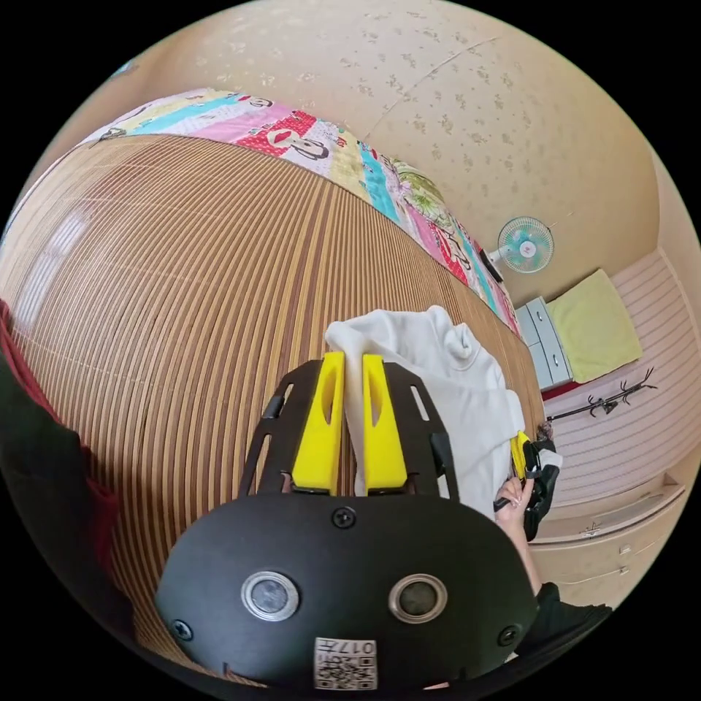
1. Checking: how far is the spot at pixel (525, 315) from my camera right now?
71.1 inches
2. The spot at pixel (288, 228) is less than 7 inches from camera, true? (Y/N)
N
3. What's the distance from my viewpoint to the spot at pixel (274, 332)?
7.7 inches
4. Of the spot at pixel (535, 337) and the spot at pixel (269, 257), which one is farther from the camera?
the spot at pixel (535, 337)
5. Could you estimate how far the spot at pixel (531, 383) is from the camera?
34.4 inches
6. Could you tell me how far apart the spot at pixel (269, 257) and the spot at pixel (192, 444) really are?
8.3 inches
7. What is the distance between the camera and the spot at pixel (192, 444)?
4.9 inches
